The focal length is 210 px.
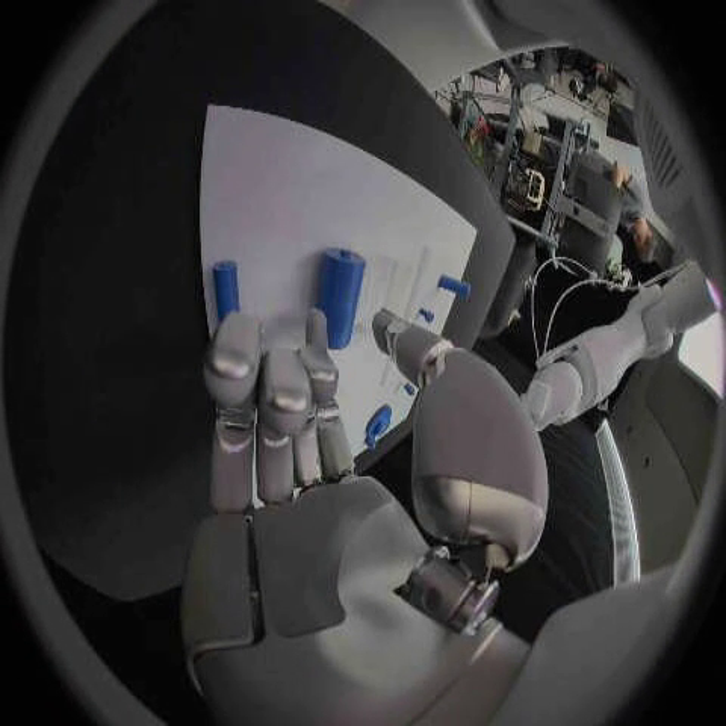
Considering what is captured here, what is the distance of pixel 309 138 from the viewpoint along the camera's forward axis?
0.094 metres

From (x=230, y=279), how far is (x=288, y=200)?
0.053 metres

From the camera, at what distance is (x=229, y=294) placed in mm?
100

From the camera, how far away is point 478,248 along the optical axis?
32.6cm

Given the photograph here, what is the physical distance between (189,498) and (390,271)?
0.307m

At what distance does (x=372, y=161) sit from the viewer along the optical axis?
12.6 centimetres

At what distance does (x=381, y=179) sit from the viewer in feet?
0.453

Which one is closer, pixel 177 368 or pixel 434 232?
pixel 177 368

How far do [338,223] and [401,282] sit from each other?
0.101m

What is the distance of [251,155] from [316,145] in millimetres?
42

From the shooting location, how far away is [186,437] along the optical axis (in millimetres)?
140

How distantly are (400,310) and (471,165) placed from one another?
19.2 cm

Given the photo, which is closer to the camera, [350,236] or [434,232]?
[350,236]

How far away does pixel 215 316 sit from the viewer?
0.373 ft

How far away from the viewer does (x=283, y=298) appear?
141mm

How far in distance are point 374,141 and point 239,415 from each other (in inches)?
6.67

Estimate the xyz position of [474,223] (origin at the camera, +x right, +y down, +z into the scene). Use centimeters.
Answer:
(19.0, -18.2, 26.9)

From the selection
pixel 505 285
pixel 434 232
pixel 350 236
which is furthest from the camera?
pixel 505 285

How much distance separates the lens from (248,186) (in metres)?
0.090

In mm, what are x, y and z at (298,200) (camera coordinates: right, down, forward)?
(-38, -84, 112)

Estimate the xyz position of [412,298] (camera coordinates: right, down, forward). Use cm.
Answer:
(6.7, -6.2, 23.8)

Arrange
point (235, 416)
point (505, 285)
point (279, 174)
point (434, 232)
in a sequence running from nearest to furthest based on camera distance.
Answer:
point (235, 416), point (279, 174), point (434, 232), point (505, 285)
